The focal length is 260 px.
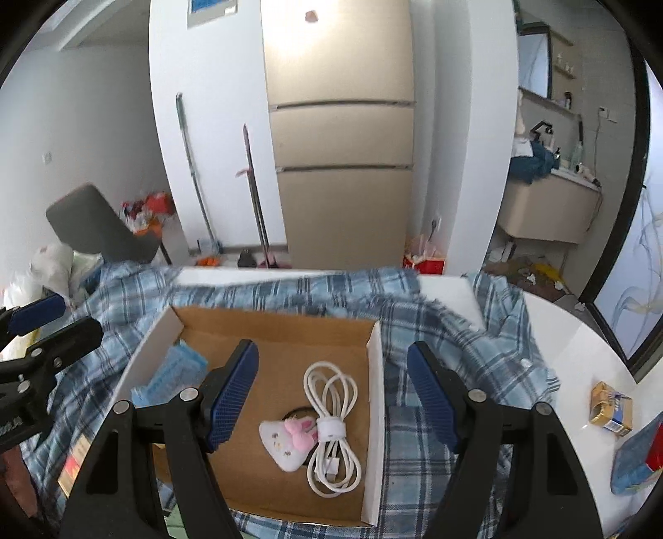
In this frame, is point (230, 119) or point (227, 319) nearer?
point (227, 319)

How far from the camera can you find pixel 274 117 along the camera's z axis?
0.769 meters

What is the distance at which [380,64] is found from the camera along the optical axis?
622 millimetres

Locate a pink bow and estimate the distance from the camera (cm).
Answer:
(301,439), 16.4 cm

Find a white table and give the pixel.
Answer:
(580,352)

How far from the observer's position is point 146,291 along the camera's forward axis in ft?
1.080

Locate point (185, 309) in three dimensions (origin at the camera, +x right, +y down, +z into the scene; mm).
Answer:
(-167, 37, 259)

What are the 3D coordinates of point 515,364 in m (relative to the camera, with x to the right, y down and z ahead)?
(0.178, 0.084, 0.188)

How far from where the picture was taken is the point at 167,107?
3.538 ft

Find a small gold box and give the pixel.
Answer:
[610, 409]

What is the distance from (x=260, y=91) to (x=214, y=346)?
4.544 ft

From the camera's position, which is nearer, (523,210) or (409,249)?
(523,210)

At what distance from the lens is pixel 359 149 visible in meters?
0.837

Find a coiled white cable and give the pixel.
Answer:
(331,418)

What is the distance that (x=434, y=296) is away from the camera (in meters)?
0.321

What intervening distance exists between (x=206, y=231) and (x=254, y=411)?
67.81 inches

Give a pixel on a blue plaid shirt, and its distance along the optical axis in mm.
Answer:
(456, 331), 222 mm

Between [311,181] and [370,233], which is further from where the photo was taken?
[370,233]

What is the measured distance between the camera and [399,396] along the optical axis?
0.699 ft

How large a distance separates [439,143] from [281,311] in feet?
4.245

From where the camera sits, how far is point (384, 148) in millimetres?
824

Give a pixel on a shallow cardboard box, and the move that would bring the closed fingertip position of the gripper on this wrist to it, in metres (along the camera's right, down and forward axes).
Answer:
[374,352], offset (0.038, 0.031, 0.091)

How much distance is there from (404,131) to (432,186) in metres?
0.635
